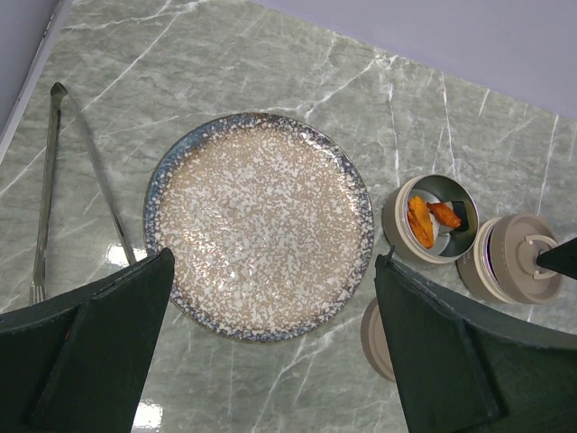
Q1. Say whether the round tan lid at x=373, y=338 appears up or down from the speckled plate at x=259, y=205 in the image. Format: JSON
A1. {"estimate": "down"}

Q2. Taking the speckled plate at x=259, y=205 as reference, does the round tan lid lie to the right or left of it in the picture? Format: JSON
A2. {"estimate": "right"}

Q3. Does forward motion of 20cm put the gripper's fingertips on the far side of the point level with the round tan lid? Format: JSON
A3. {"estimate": true}

